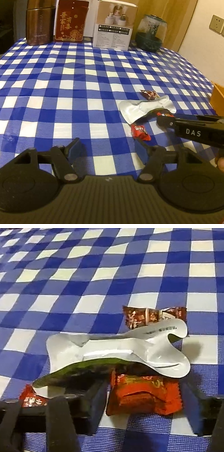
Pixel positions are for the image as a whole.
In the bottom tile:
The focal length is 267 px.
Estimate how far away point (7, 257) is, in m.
0.383
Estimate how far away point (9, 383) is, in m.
0.198
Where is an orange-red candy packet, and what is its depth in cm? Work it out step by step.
Location: (144, 393)
Endpoints: (144, 413), (146, 375)
Size in pixels = sqrt((146 - 144)^2 + (413 - 375)^2) = 38 px
Physical size ≈ 2.4 cm
Distance = focal length * physical size / size in pixels = 267 * 2.4 / 38 = 16.9 cm
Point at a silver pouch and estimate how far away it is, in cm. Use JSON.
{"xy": [122, 351], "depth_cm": 17.7}
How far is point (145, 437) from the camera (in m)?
0.152
